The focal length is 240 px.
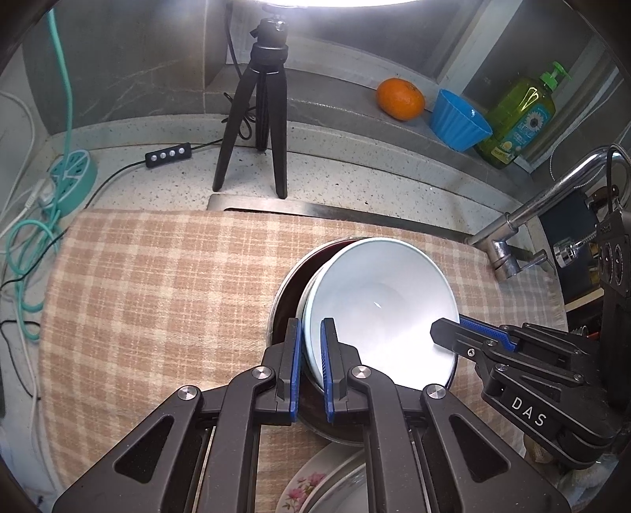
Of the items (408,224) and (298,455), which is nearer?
(298,455)

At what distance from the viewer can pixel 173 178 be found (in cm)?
27.3

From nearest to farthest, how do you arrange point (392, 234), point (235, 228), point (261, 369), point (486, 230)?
point (261, 369) < point (235, 228) < point (392, 234) < point (486, 230)

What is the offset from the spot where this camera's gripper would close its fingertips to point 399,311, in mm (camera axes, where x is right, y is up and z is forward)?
(63, 0, 32)

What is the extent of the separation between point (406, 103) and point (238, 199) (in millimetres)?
265

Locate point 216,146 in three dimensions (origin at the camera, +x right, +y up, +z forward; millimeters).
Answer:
(-140, 171, 311)

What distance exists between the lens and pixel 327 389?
74 millimetres

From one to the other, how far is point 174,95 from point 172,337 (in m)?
0.304

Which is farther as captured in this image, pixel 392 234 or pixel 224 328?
pixel 392 234

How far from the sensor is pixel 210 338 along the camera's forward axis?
0.605 feet

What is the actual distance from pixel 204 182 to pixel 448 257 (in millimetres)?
337

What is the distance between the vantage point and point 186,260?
207mm

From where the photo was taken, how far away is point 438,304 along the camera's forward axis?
0.503 feet

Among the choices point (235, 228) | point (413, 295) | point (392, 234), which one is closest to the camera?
point (413, 295)

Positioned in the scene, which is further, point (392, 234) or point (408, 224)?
point (408, 224)

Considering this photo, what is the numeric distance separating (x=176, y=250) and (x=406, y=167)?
0.356 m

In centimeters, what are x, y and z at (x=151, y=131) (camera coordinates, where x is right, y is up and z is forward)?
(-23.9, 19.6, 26.6)

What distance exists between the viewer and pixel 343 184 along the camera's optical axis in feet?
1.100

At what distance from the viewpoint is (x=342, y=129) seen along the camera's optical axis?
311 millimetres

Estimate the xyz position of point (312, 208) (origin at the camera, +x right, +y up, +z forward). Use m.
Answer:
(0.001, 0.067, 0.302)

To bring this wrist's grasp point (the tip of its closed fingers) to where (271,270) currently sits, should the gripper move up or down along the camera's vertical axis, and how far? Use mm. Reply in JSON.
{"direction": "up", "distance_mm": 27}

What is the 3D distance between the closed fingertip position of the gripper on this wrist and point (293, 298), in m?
0.024

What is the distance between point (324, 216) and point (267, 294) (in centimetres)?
13.7

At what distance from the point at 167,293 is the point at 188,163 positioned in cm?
19.8

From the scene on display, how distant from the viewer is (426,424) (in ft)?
0.201

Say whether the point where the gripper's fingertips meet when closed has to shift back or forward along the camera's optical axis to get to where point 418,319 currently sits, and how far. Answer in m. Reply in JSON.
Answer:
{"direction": "forward", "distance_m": 0.029}

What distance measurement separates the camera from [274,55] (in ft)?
0.480
